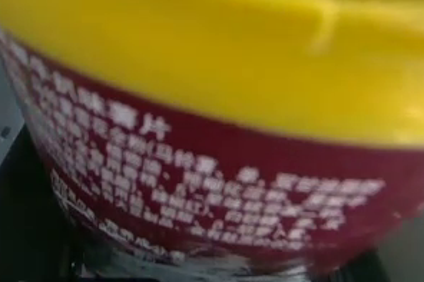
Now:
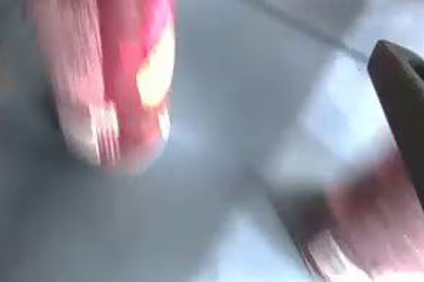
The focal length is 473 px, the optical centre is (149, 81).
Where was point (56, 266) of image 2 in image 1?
out of view
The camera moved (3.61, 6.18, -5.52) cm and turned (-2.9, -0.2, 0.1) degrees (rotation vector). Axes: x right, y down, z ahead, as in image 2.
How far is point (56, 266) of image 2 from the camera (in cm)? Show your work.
Same point in image 1: out of view, so can't triangulate
Depth: about 23.7 cm
